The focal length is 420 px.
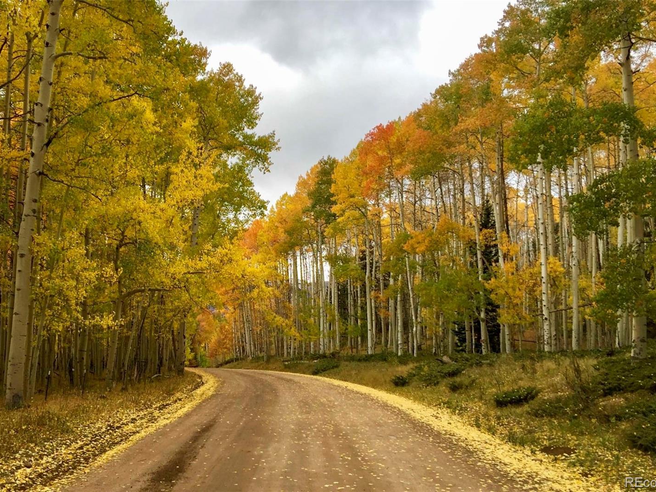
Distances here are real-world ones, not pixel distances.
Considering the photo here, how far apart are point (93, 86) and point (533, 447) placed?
1266 cm

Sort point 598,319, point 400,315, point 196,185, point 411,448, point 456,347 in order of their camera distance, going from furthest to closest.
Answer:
point 456,347
point 400,315
point 196,185
point 598,319
point 411,448

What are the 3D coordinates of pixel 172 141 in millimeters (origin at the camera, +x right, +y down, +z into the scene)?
(-5618, -3802, 15285)

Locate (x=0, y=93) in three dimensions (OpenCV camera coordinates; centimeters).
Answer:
(-972, -454, 1254)

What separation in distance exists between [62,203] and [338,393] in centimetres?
1012

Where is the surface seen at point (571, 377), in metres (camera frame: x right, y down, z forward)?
(6.05, 3.26, 10.42)

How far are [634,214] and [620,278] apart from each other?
1745 millimetres

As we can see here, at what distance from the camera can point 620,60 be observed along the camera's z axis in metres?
11.3

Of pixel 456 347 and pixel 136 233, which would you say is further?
pixel 456 347

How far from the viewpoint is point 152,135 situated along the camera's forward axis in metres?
11.0

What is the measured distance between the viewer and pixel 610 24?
987 centimetres

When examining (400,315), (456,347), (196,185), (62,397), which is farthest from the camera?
(456,347)

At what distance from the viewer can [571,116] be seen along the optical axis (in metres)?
10.3

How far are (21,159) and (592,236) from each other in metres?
24.2

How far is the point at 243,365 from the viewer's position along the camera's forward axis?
41.5 meters

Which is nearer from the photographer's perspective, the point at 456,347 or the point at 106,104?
the point at 106,104

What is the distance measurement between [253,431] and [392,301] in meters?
17.0

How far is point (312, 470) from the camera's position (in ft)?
19.4

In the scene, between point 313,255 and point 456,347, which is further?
point 313,255

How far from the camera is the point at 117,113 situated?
9.91m

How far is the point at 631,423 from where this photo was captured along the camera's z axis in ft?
24.7

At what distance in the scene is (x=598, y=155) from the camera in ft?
97.3

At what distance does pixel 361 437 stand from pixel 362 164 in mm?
18594
